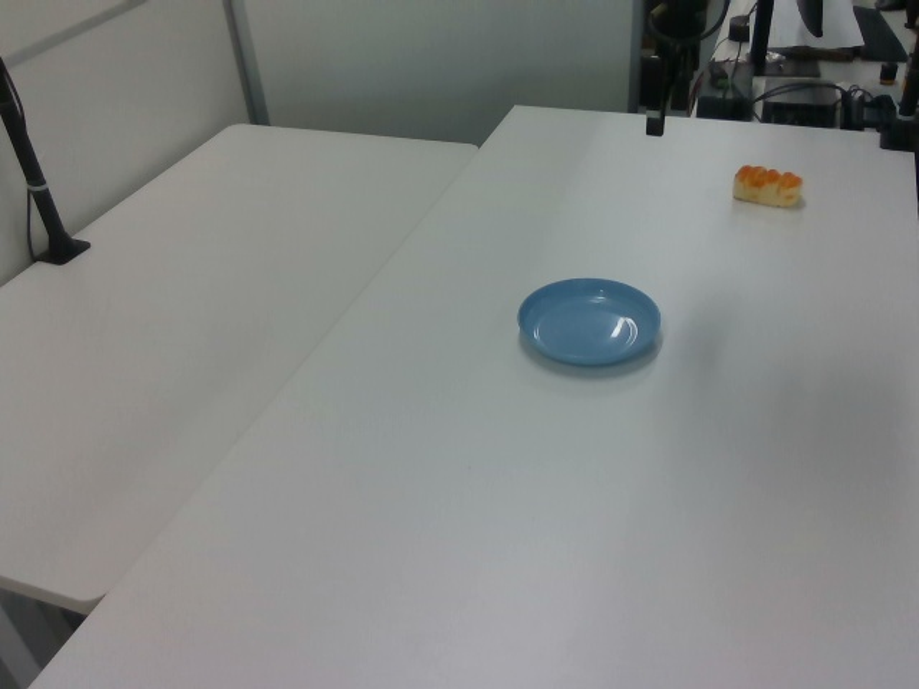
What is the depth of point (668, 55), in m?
1.05
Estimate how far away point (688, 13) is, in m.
1.02
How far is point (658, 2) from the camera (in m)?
1.02
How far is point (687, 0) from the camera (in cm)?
102.1
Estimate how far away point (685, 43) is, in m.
1.09
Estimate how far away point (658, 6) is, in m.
1.03
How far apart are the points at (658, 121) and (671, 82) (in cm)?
4.8
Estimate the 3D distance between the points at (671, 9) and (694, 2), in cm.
2.7
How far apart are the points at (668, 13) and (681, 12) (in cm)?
1.5
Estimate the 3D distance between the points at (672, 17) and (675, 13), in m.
0.006
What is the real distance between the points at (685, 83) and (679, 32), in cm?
11.8
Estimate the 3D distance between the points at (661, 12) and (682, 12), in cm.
2.5
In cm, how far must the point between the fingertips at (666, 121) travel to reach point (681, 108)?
4.4
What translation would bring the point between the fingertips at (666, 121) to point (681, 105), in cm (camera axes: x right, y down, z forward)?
2.5, -2.7, 2.5
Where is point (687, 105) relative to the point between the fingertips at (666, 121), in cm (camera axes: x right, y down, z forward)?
3.2, -2.6, 2.1
